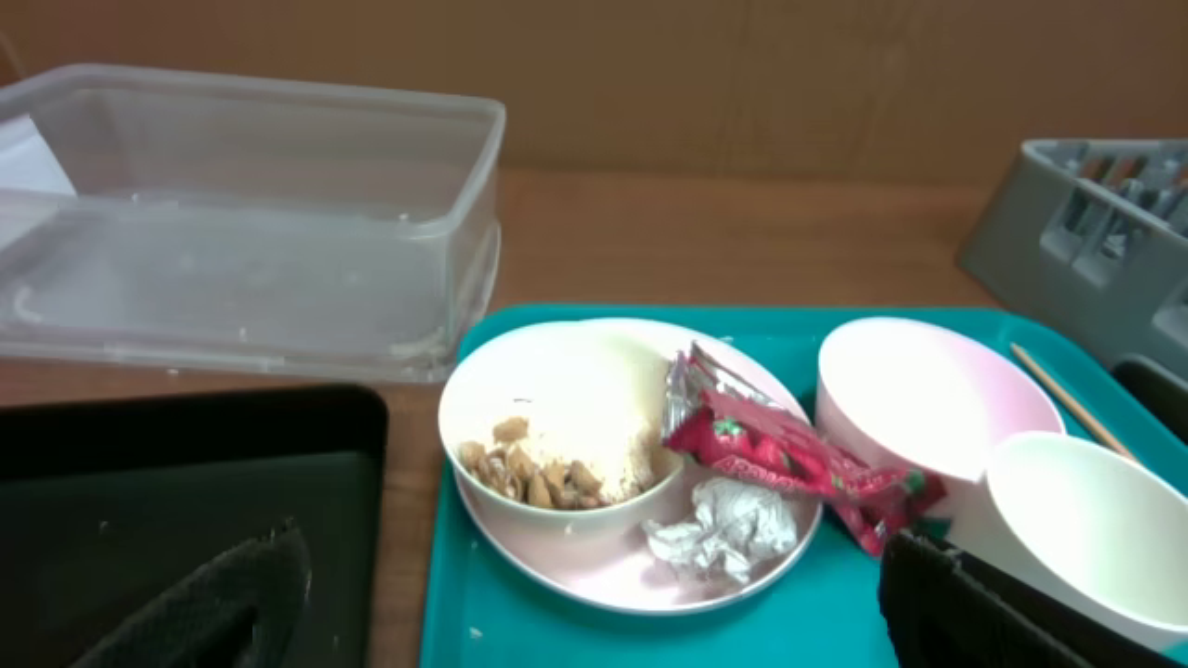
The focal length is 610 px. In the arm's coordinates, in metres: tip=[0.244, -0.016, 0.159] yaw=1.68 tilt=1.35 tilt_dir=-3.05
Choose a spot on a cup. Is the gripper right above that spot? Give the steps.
Cup: at (1070, 518)
Going straight down, the gripper lands: below the image
Error right in the image ≈ 0.185 m
Error up in the image ≈ 0.077 m
Image right, in the arm's axes = (cos(yaw), sin(yaw)) = (cos(1.68), sin(1.68)) = (-0.109, 0.994)
Image up, in the arm's axes = (-sin(yaw), cos(yaw)) = (-0.994, -0.109)
Move = error right × image right + error up × image up = 0.185 × (-0.109, 0.994) + 0.077 × (-0.994, -0.109) = (-0.097, 0.175) m
New position = tip + move = (0.244, -0.016) + (-0.097, 0.175) = (0.147, 0.159) m
Distance to move = √((-0.097)² + 0.175²) = 0.200 m
Lined up (within 0.02 m)? 0.200 ≥ 0.02, so no
